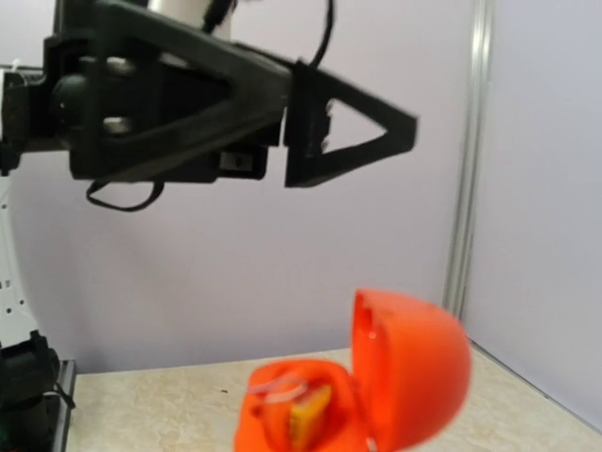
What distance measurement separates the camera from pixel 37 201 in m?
0.679

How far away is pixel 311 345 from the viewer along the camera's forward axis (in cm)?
89.0

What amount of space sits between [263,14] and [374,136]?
0.283m

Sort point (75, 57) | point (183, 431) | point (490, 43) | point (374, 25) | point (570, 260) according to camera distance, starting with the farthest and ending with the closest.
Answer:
point (490, 43)
point (374, 25)
point (570, 260)
point (183, 431)
point (75, 57)

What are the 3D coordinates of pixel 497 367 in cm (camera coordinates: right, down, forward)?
(35.5, 24.9, 79.3)

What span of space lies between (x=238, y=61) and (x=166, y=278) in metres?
0.682

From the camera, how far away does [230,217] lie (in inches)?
30.90

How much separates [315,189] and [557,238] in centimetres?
41.3

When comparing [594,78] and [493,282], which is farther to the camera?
[493,282]

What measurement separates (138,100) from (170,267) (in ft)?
2.097

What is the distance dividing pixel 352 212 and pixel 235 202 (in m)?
0.214

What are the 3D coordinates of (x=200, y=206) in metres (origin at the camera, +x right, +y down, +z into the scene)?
(-0.154, -0.032, 0.765)

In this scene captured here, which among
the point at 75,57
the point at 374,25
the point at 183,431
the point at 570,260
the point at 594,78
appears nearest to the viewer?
the point at 75,57

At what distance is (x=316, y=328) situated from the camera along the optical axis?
0.885m

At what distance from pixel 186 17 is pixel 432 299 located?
879mm

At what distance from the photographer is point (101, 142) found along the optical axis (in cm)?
15.7

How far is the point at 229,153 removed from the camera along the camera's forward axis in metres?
0.242

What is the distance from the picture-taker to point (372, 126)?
0.830 metres

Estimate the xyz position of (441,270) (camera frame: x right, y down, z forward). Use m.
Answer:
(0.298, 0.091, 0.959)

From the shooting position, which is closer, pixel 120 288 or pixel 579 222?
pixel 579 222

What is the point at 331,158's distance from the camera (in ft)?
0.762

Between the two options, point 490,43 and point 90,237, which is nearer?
point 90,237

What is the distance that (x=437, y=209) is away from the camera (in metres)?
0.922
